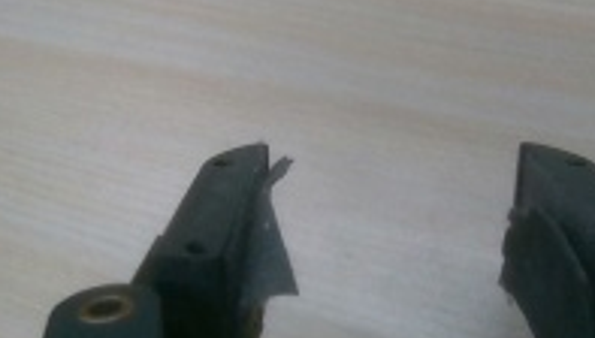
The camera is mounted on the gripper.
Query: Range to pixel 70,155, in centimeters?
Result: approximately 16.9 centimeters
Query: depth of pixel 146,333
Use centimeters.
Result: approximately 6.5 centimeters
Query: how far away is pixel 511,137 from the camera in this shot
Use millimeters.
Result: approximately 138 millimeters
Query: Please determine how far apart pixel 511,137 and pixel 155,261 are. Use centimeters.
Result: approximately 9.1 centimeters
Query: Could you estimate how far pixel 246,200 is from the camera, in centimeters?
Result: approximately 8.4 centimeters
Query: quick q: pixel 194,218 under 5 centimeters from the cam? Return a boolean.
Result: false
